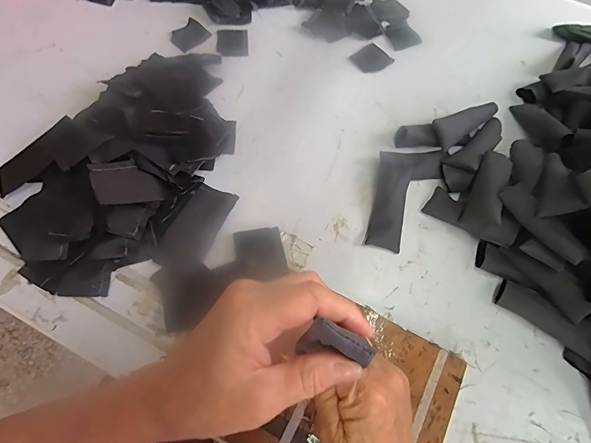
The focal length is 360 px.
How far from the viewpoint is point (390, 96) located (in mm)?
538

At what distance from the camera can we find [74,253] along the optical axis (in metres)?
0.40

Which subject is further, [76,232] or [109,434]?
[76,232]

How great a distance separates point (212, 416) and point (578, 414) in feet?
1.32

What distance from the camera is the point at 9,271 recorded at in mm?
406

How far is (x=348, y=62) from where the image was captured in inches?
22.15

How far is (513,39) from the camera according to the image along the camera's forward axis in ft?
1.99

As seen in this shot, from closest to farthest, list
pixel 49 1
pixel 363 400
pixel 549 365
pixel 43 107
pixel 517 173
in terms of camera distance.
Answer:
1. pixel 363 400
2. pixel 549 365
3. pixel 517 173
4. pixel 43 107
5. pixel 49 1

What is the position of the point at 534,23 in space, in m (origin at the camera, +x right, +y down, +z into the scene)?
(0.412, -0.341, 0.624)

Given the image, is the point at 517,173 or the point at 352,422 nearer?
the point at 352,422

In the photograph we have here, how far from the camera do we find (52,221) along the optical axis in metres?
0.41

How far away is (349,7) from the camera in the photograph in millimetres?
593

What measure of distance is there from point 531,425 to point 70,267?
51.3 centimetres

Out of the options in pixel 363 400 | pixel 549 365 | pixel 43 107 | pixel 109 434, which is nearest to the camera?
pixel 109 434

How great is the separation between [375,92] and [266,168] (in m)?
0.21

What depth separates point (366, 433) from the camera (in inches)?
8.28

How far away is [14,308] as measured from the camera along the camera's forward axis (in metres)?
0.39

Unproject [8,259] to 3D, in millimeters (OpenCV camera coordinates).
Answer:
(-324, 43, 411)

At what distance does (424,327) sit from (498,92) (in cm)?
38.2

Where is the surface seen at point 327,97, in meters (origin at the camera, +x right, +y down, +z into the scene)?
(0.048, -0.183, 0.536)

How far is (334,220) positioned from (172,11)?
43.8 cm

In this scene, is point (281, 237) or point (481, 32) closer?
point (281, 237)

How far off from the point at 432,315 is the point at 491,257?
0.10 metres
